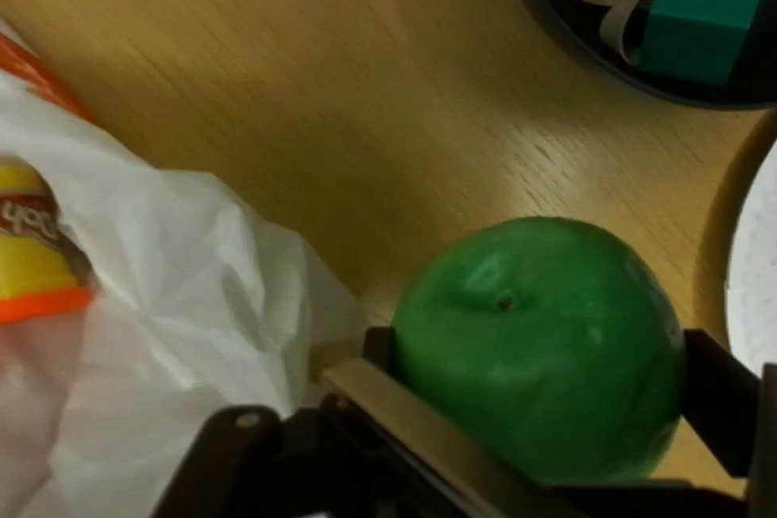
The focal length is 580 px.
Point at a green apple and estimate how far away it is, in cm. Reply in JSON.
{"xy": [544, 355], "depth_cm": 12.5}
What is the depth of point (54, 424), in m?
0.24
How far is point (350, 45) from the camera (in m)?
0.24
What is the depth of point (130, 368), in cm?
23.3
